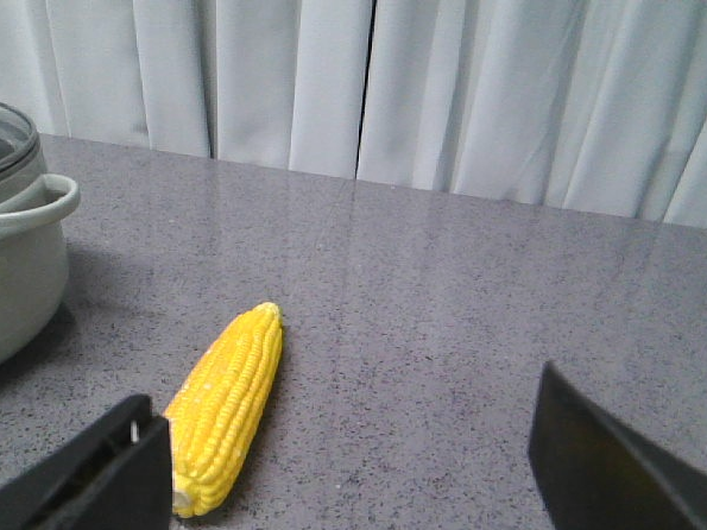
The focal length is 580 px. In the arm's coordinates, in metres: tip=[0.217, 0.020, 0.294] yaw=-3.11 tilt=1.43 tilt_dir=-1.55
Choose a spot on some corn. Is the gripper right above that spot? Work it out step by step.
Corn: at (227, 405)
Going straight down, the gripper lands: below the image
Gap right in the image ≈ -0.057 m
Gap up in the image ≈ 0.162 m
Image right, in the arm's axes = (cos(yaw), sin(yaw)) = (cos(-3.11), sin(-3.11)) = (-1.000, -0.032)
Image up, in the arm's axes = (-sin(yaw), cos(yaw)) = (0.032, -1.000)
Move = gap right × image right + gap up × image up = -0.057 × (-1.000, -0.032) + 0.162 × (0.032, -1.000) = (0.062, -0.160) m
Goal = tip + move = (0.217, 0.020) + (0.062, -0.160) = (0.279, -0.140) m
Distance to move = √(0.062² + (-0.160)²) = 0.172 m
Lined up (within 0.02 m)? 0.172 ≥ 0.02, so no
